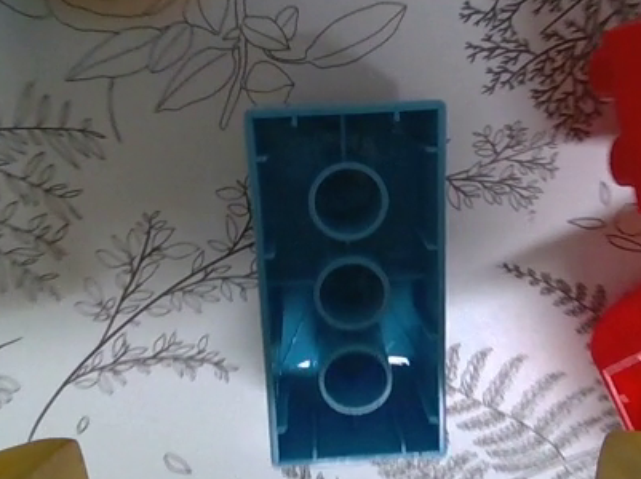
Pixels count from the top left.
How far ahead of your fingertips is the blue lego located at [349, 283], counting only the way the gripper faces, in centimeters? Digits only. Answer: 2.8
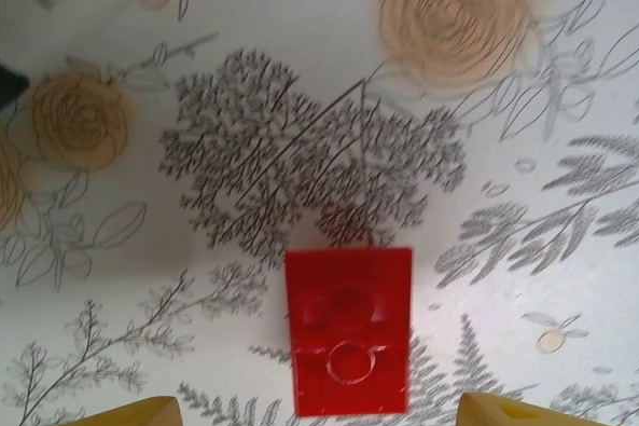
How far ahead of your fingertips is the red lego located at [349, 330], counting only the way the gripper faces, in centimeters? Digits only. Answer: 2.0
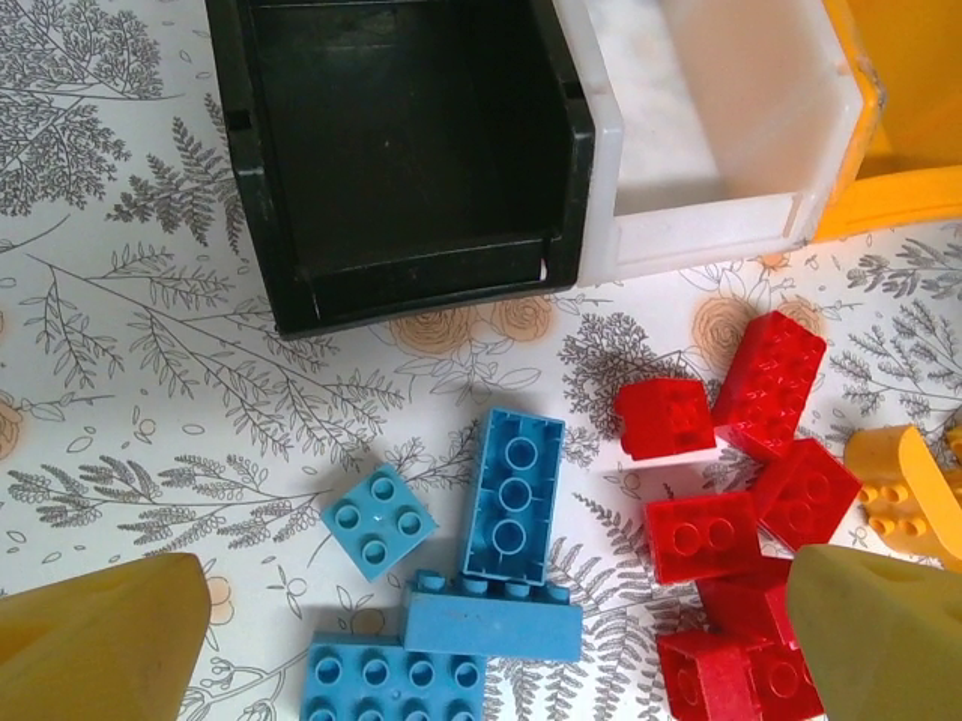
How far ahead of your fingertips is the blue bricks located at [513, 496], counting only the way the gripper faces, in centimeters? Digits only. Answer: 11.6
